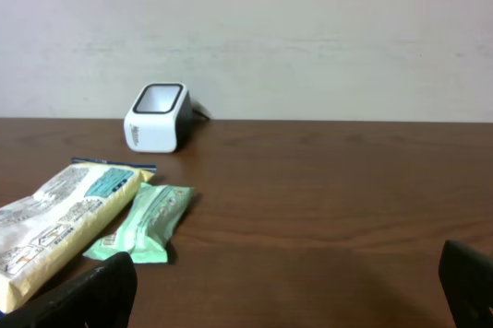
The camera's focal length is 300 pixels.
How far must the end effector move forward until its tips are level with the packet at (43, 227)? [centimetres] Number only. 17
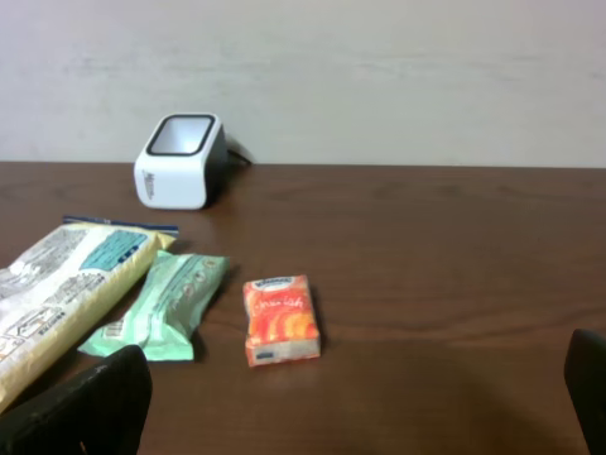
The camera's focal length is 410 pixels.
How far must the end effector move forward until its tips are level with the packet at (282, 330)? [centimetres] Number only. 16
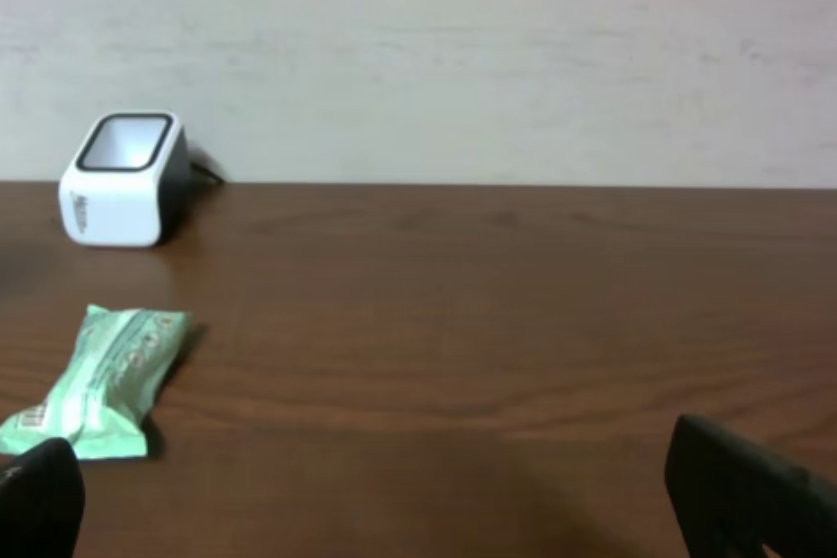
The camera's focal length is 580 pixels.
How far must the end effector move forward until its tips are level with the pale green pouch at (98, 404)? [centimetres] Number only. 16
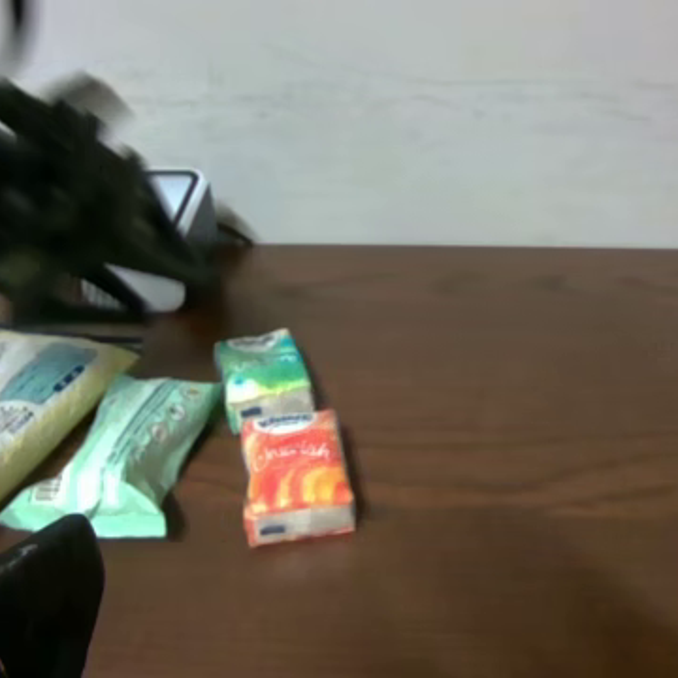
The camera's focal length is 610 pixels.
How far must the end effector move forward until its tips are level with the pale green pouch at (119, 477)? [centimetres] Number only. 16
